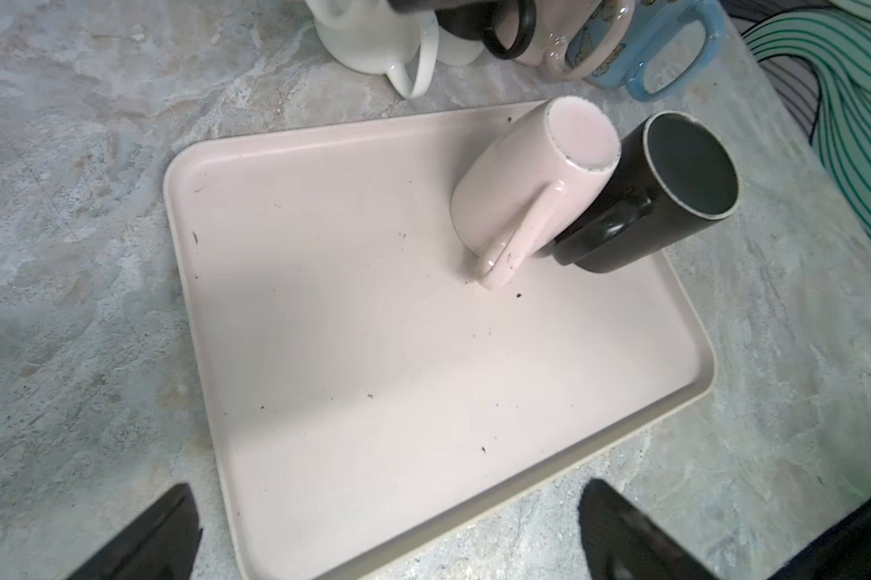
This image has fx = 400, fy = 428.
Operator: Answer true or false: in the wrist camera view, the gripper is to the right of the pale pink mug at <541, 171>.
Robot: false
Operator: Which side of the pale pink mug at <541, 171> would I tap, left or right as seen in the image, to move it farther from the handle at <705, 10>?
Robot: right
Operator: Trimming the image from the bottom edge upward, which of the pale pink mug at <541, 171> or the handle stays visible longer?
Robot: the handle
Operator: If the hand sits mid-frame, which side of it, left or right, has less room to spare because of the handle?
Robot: right
